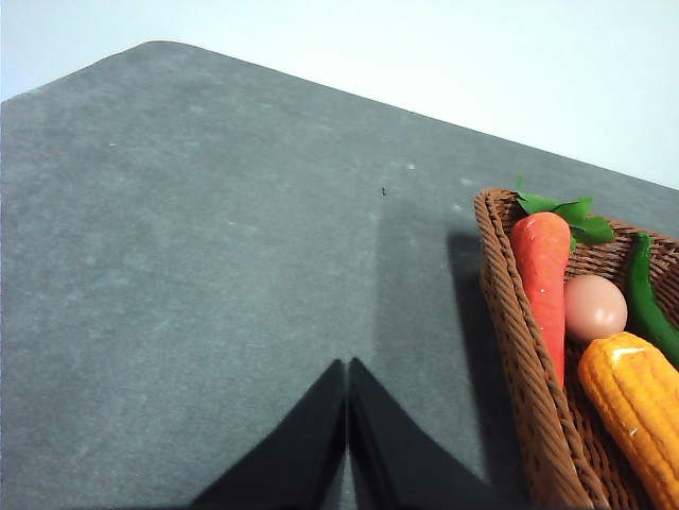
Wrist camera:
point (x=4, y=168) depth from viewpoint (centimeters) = 35.3
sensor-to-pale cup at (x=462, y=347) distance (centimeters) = No pale cup in this image
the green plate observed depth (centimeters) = Green plate not visible
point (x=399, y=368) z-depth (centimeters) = 29.4
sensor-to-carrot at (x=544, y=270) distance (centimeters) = 32.4
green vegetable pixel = (x=646, y=296)
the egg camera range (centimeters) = 31.6
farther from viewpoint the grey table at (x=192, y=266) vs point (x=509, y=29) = point (x=509, y=29)
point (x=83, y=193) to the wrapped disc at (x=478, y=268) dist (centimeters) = Not visible
